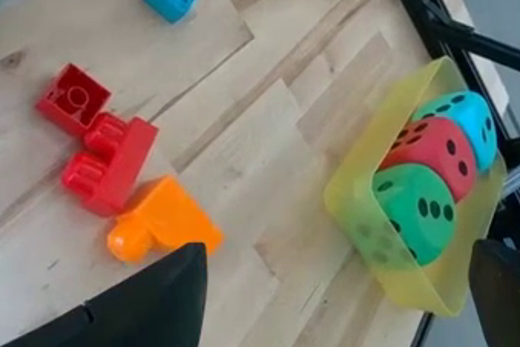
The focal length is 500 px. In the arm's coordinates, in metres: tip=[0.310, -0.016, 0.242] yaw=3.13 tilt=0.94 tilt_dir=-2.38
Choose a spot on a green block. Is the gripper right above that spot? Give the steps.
Green block: at (411, 192)
Spot straight below the gripper: (9, 285)
Offset right in the picture ≈ 0.311 m
Offset up in the picture ≈ 0.090 m
Picture right, in the arm's axes = (cos(yaw), sin(yaw)) = (cos(3.13), sin(3.13)) = (-1.000, 0.012)
Picture up, in the arm's axes = (-sin(yaw), cos(yaw)) = (-0.012, -1.000)
Move = offset right × picture right + offset up × picture up = 0.311 × (-1.000, 0.012) + 0.090 × (-0.012, -1.000) = (-0.312, -0.086) m
New position = tip + move = (0.310, -0.016) + (-0.312, -0.086) = (-0.002, -0.102) m
Length of the move = √((-0.312)² + (-0.086)²) = 0.324 m
Lined up (within 0.02 m)? 0.324 ≥ 0.02, so no
